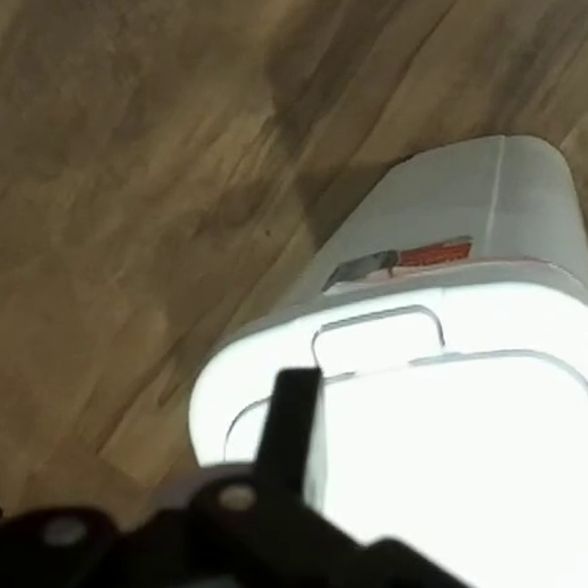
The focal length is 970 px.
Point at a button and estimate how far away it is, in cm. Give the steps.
Location: (377, 340)
Edges: (313, 356), (440, 327)
Size in pixels = sqrt((440 - 313)^2 + (356 - 327)^2) = 130 px
True size: about 8.7 cm
Depth = focal length * true size / size in pixels = 970 * 8.7 / 130 = 64.9 cm
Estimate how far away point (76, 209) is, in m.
1.263
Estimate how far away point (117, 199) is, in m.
1.250
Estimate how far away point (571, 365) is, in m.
0.615
